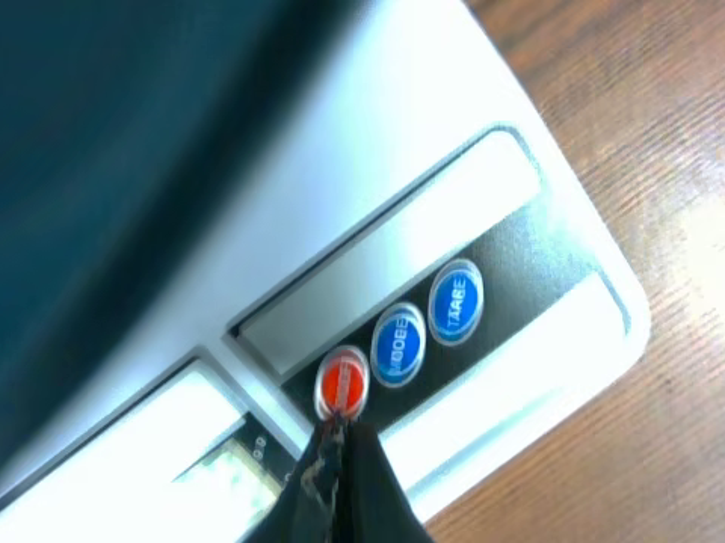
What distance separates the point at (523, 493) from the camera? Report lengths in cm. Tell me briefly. Close to 12.7 centimetres.
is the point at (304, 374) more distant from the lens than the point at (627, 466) No
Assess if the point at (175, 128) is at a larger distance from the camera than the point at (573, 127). No
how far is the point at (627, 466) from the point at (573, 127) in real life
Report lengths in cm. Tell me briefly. Approximately 8.8 centimetres.
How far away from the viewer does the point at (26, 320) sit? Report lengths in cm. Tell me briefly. Somewhere near 9.8 centimetres.
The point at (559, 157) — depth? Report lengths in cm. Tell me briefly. Approximately 9.9 centimetres.
